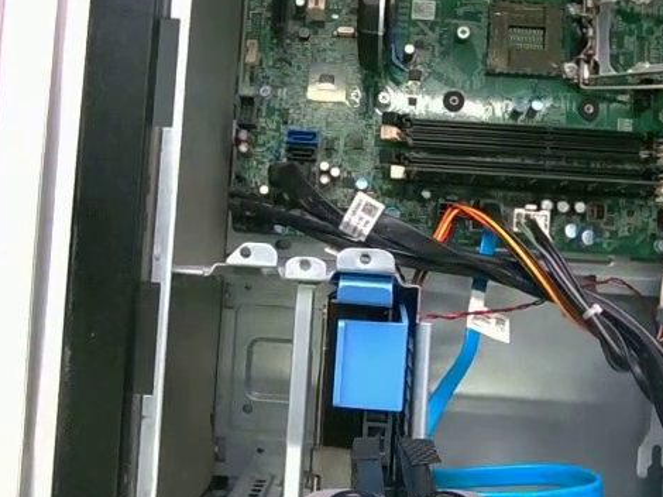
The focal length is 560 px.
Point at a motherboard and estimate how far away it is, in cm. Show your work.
Pixel: (418, 37)
Edge pixels: (241, 67), (659, 81)
Apparent span = sqrt((659 - 241)^2 + (81 - 67)^2) = 418 px
True span ≈ 22.9 cm
Depth = focal length * true span / apparent span = 560 * 22.9 / 418 = 30.7 cm
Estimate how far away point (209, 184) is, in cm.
26.6
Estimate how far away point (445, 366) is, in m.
0.32
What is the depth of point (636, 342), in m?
0.24
